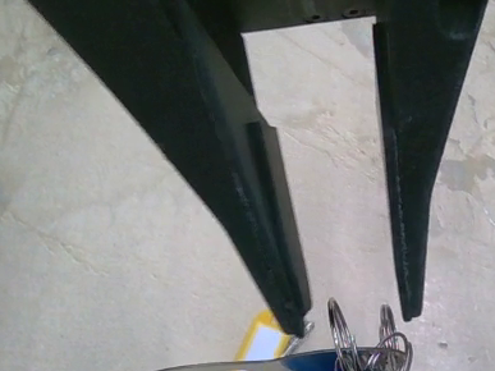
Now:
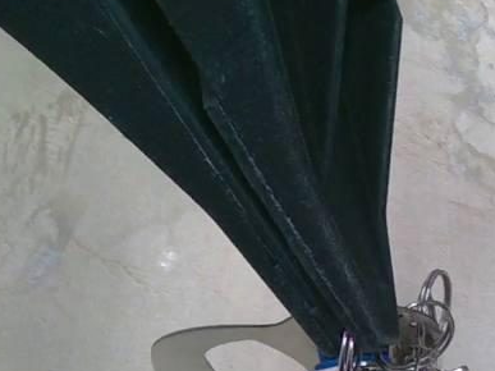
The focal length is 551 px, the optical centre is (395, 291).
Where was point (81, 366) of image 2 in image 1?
[13, 337]
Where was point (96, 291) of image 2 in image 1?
[32, 264]
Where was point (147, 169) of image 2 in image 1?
[91, 149]
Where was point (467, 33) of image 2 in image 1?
hidden
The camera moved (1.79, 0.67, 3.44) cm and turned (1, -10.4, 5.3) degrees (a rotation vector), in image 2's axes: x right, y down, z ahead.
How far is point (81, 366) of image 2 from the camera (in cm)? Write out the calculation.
Match in image 1: (13, 337)
Lens distortion: small
With the camera's turn undone = (13, 337) rotated by (-1, 10.4, -5.3) degrees = (151, 369)
Parallax in x = 151 − 81 = 70 px
Pixels from centre = 151 − 395 = -244 px
Depth = (focal length × move right − pixels from centre × move ahead) ÷ parallax = (551 × 1.79 − (-244) × 3.44) ÷ 70 = (986.29 − (-839.36)) ÷ 70 = 1825.65 ÷ 70 = 26.1 cm
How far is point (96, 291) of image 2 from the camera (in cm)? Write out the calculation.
Match in image 1: (32, 264)
Lens distortion: small
With the camera's turn undone = (32, 264) rotated by (-1, 10.4, -5.3) degrees = (161, 302)
Parallax in x = 161 − 96 = 65 px
Pixels from centre = 161 − 395 = -234 px
Depth = (focal length × move right − pixels from centre × move ahead) ÷ parallax = (551 × 1.79 − (-234) × 3.44) ÷ 65 = (986.29 − (-804.96)) ÷ 65 = 1791.25 ÷ 65 = 27.6 cm
